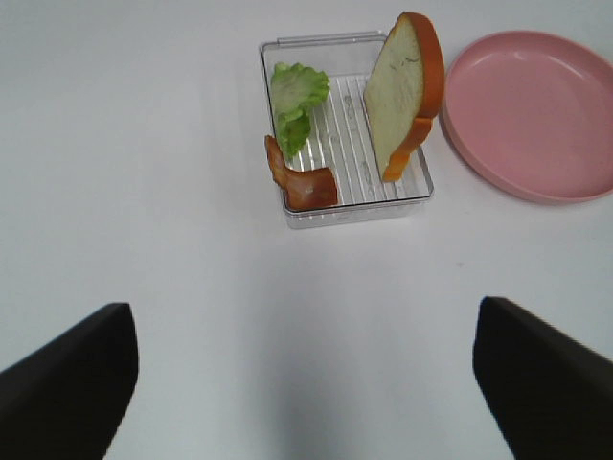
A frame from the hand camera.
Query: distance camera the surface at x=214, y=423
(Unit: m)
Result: Estimated at 0.367 metres.
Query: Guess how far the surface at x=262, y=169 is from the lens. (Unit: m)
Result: Somewhere near 0.463 metres.
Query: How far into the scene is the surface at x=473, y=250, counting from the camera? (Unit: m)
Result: Close to 0.445 metres.
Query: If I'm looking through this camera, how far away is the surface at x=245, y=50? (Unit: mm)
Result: Depth: 525 millimetres.
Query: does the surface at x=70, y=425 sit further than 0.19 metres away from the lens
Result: no
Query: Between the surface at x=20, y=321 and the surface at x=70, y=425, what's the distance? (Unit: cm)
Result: Around 35.4 centimetres.
